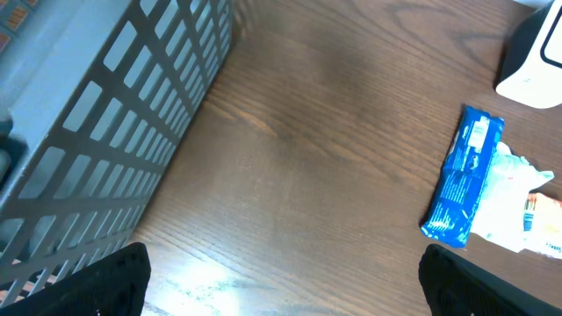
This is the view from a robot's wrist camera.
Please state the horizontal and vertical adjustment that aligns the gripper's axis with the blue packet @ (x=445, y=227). 0.209 m right, 0.167 m down.
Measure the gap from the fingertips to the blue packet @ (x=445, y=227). 0.345 m.
